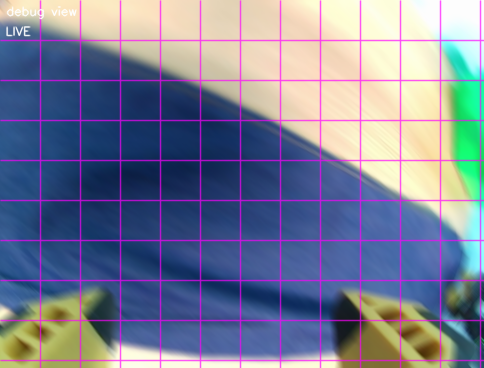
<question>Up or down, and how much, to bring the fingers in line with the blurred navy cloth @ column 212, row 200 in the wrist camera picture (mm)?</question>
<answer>7 mm up relative to the gripper axis.</answer>
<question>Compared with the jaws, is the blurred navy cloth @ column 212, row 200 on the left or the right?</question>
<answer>Left, judging by the image.</answer>
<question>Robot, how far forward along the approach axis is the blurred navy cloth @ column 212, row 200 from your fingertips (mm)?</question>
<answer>Approximately 73 mm.</answer>
